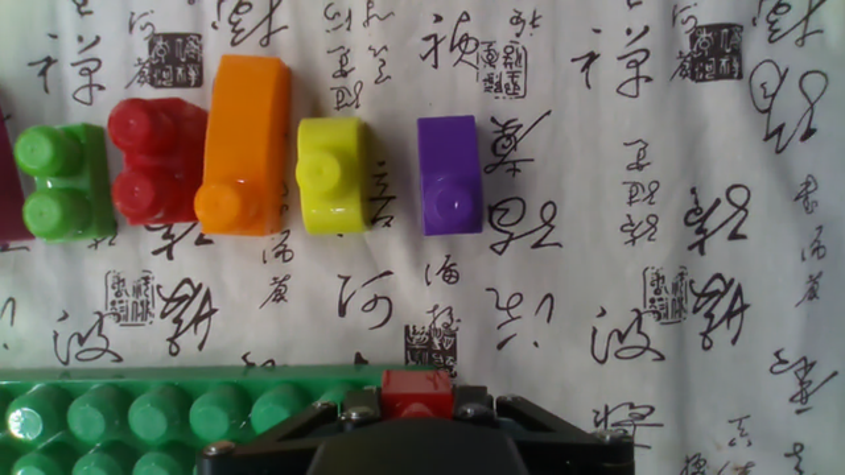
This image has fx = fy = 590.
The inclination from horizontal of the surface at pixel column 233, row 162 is 11 degrees.
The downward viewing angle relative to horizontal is 87 degrees.
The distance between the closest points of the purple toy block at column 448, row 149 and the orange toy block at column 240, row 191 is 2.7 inches.
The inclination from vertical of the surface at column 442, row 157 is 63 degrees.
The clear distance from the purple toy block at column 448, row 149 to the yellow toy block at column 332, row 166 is 1.1 inches.
